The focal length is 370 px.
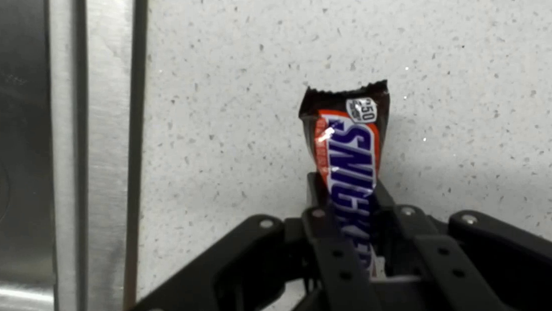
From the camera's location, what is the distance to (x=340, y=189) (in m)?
0.15

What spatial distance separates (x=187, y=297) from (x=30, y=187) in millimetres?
334

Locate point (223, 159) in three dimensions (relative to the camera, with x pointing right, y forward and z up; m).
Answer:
(-0.029, 0.202, -0.002)

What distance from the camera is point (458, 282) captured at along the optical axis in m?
0.08

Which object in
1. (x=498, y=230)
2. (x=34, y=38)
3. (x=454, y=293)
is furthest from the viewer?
(x=34, y=38)

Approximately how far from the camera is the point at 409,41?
0.606ft

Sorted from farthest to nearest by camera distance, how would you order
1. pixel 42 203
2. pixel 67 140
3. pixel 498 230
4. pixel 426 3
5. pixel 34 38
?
pixel 42 203 → pixel 34 38 → pixel 67 140 → pixel 426 3 → pixel 498 230

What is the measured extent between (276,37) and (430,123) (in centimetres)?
9.3

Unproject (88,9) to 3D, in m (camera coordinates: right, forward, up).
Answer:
(-0.092, 0.180, 0.071)

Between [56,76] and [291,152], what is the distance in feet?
0.43

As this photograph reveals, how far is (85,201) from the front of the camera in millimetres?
209

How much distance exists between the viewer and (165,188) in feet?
0.68

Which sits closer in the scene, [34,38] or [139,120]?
[139,120]

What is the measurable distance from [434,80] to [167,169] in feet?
0.49

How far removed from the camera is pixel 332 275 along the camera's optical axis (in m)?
0.09

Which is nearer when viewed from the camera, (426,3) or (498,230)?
(498,230)

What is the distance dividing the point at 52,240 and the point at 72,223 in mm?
22

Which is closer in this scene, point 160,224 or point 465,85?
point 465,85

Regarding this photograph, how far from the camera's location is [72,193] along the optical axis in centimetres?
21.0

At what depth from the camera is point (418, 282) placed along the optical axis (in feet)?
0.30

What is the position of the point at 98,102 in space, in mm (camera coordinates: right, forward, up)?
(-93, 191, 28)

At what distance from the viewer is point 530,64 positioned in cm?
18.7

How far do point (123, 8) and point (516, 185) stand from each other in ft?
0.75
